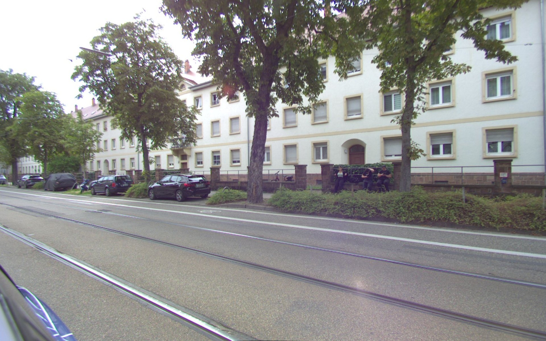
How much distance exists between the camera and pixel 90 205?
13.3 meters

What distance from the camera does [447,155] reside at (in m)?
16.9

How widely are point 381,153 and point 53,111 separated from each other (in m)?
33.3

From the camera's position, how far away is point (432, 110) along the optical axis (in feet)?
56.3

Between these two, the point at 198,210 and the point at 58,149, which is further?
the point at 58,149

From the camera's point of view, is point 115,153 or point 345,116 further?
point 115,153

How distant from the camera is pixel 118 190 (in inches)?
770

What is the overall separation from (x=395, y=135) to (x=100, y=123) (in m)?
44.5

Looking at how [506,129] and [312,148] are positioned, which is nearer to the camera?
[506,129]

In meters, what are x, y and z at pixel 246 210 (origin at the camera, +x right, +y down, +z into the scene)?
(-0.87, 1.52, 10.92)

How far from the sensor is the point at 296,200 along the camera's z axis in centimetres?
1030

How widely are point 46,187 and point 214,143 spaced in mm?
17034

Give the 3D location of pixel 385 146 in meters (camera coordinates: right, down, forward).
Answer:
(7.81, -1.50, 19.04)

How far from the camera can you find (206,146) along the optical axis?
2977 cm

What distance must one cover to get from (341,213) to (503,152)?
12288mm

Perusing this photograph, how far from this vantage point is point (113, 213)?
33.5ft

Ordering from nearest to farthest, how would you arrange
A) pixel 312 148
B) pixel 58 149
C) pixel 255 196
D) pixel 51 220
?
pixel 51 220, pixel 255 196, pixel 312 148, pixel 58 149

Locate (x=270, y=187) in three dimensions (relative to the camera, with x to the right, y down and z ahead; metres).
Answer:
(0.10, 1.07, 17.06)

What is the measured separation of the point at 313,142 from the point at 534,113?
12.7 metres

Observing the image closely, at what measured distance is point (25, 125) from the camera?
29345 millimetres

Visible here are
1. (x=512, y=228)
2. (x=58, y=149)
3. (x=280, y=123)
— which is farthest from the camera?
(x=58, y=149)

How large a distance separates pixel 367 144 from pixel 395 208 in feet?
39.3

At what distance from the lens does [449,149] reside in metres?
17.1
